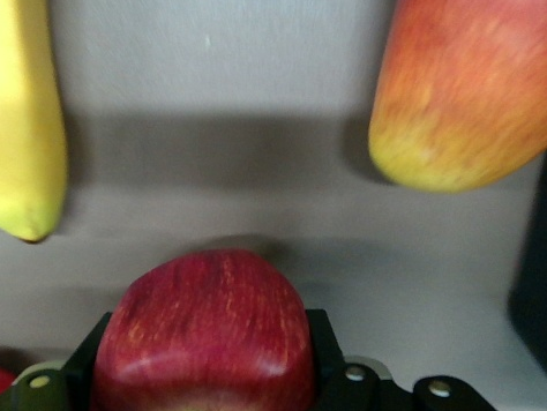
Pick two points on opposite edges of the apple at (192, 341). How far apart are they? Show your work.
Real span ≈ 5.7 cm
Edge pixels: (102, 341), (309, 341)
Span in pixels = 309 - 102 = 207 px
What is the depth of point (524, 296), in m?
0.178
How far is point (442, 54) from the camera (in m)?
0.117
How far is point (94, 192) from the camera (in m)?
0.176
